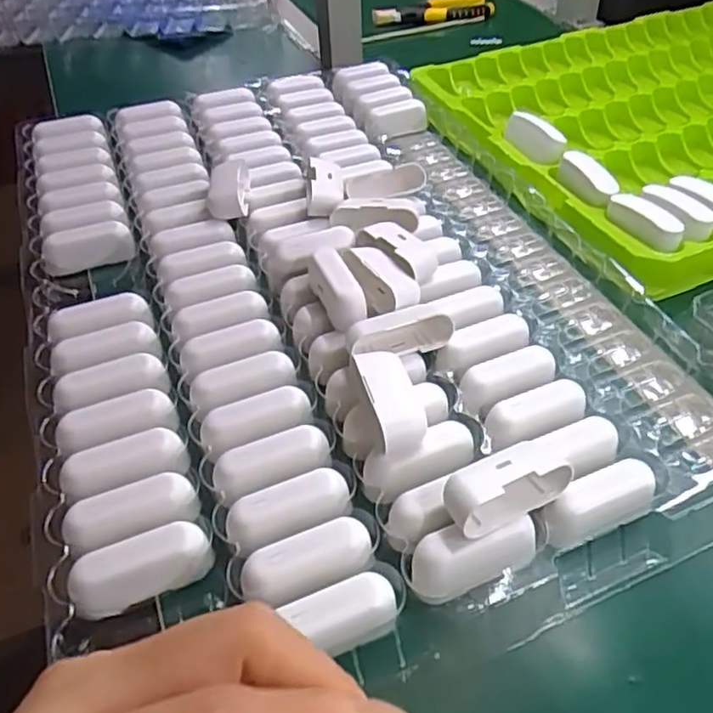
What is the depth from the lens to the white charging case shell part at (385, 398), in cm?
36.6
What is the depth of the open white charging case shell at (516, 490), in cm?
32.5
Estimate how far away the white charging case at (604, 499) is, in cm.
34.1
